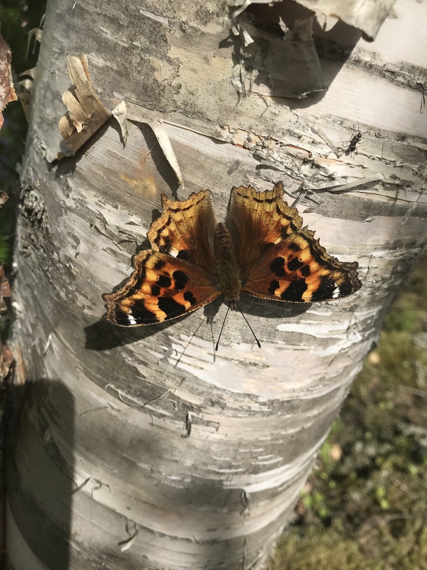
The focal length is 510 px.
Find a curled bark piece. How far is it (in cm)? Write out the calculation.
Pixel: (80, 107)
Edges: (73, 153), (82, 53)
Size in pixels = sqrt((82 - 73)^2 + (153 - 53)^2) = 100 px
Real size: about 2.2 cm
Distance = focal length * real size / size in pixels = 510 * 2.2 / 100 = 11.2 cm
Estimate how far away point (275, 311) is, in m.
0.120
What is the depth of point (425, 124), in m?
0.104
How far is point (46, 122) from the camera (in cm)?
12.5
